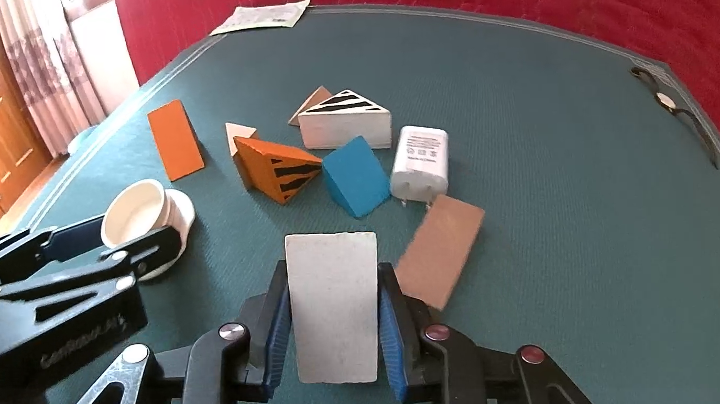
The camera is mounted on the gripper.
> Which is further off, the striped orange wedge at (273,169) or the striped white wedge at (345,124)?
The more distant is the striped white wedge.
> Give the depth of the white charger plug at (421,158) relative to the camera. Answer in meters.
I'd estimate 0.172 meters.
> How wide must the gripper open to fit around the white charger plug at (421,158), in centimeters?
Approximately 3.0 centimeters.
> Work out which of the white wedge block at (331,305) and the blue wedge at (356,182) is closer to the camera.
The white wedge block, by the look of it.
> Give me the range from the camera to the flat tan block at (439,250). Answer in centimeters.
14.1 centimeters or so.
